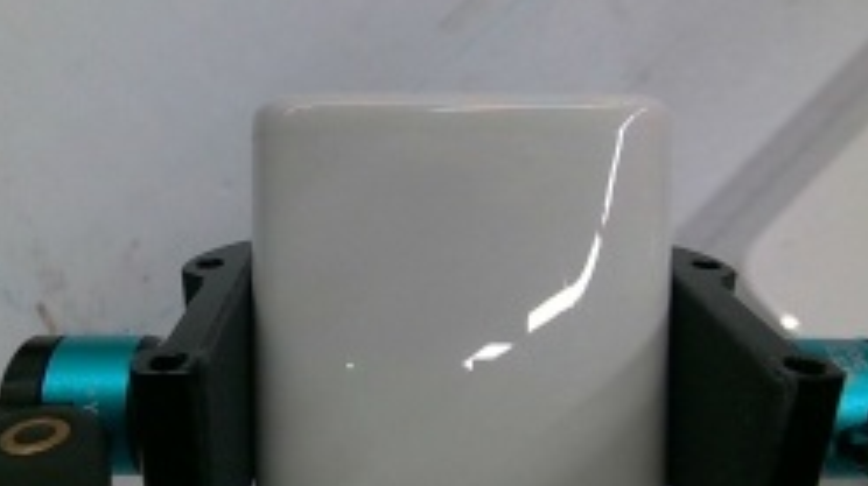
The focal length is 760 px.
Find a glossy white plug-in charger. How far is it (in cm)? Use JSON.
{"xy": [460, 236], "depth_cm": 8.8}
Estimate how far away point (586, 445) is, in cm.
9.0
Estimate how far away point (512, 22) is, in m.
0.199
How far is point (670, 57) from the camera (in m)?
0.198
